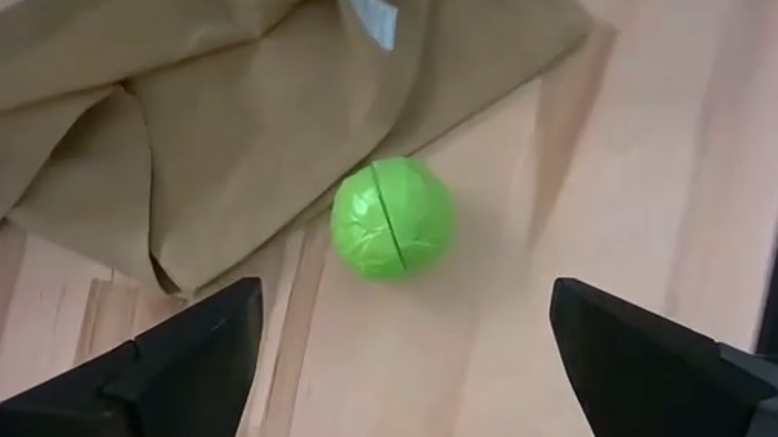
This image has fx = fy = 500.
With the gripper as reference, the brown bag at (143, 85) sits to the left.
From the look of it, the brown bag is 8.6 in from the camera.
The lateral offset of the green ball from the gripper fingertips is 0.1 in to the left.
